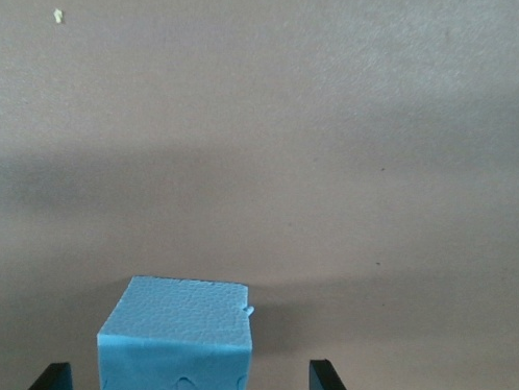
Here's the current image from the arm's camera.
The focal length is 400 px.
To bring the fingertips to the sky-blue block at 175,345, the gripper must move 0.5cm to the left, 1.8cm up and 1.7cm back.
